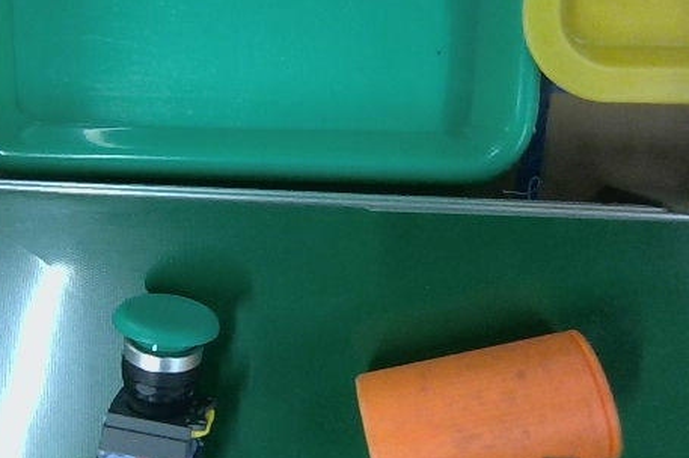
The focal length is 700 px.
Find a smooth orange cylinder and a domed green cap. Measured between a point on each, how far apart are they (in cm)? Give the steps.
Smooth orange cylinder: at (466, 421), depth ≈ 23.1 cm
Domed green cap: at (171, 324), depth ≈ 25.3 cm
Offset across the image ≈ 10.4 cm
Depth offset = 25.3 − 23.1 = 2.2 cm
Straight-line distance = √(offset across the image² + depth offset²) = √(10.4² + 2.2²) = 10.6 cm
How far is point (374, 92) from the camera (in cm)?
31.3
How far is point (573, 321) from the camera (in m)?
0.26
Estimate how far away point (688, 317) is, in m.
0.26
